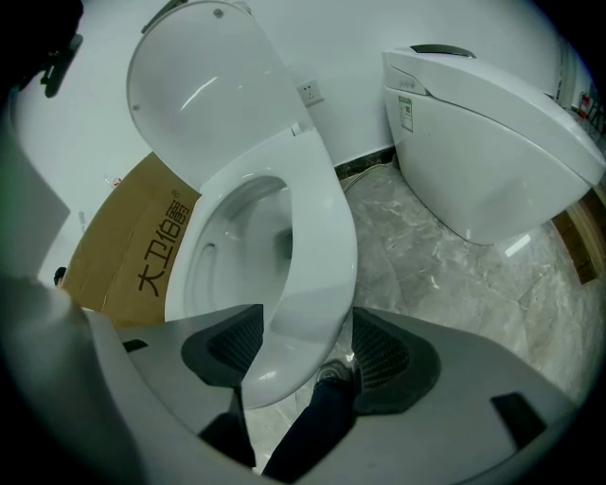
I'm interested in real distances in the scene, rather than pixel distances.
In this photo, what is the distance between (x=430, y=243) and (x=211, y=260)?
2.224 ft

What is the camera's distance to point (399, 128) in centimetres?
37.0

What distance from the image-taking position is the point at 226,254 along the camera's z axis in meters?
0.344

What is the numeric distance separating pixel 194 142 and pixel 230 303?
15.06 inches

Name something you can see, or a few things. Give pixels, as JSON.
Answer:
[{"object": "lid", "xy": [199, 94]}]

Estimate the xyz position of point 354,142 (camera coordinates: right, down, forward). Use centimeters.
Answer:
(23.1, -44.6, 57.8)

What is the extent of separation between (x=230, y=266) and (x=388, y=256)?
0.506 m

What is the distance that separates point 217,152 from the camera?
27.7 centimetres

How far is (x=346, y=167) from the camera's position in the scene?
683 mm

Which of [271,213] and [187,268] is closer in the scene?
[187,268]

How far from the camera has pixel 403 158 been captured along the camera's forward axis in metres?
0.466

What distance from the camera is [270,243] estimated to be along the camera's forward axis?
0.419 m

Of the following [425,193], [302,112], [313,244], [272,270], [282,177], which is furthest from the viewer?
[425,193]

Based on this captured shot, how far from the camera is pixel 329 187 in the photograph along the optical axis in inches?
6.12

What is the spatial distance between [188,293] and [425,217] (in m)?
0.753

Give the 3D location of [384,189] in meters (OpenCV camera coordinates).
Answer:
(0.370, -0.223, 0.597)

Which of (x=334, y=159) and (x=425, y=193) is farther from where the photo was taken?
(x=334, y=159)

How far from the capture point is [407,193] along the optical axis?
0.537m
